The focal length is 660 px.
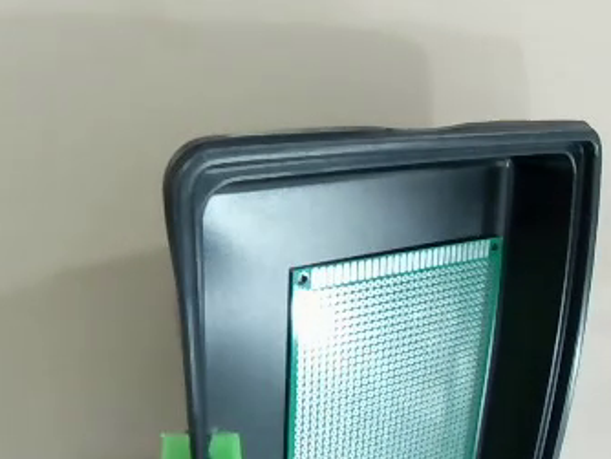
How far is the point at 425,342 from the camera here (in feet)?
0.601

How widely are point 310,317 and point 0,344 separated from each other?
0.090 meters

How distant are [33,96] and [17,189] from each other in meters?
0.026

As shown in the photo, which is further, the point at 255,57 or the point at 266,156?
the point at 255,57

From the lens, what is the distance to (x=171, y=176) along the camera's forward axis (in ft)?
0.361

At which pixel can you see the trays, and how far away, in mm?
(198, 280), 116 mm

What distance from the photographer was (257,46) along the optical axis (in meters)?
0.189

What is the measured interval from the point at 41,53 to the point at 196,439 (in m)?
0.109

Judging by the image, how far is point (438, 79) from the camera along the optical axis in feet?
0.714

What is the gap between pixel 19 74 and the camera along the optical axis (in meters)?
0.162

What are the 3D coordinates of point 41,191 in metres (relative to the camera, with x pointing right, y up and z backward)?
(-0.072, 0.011, -0.171)

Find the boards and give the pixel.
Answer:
(388, 390)

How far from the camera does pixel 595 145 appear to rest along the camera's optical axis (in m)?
0.167

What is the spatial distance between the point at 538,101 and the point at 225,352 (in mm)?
159

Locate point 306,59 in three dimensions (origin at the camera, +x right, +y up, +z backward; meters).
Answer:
(0.001, 0.051, -0.196)

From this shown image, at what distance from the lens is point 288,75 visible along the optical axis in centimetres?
19.5

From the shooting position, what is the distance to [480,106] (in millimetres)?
228

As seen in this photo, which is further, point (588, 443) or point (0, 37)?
point (588, 443)
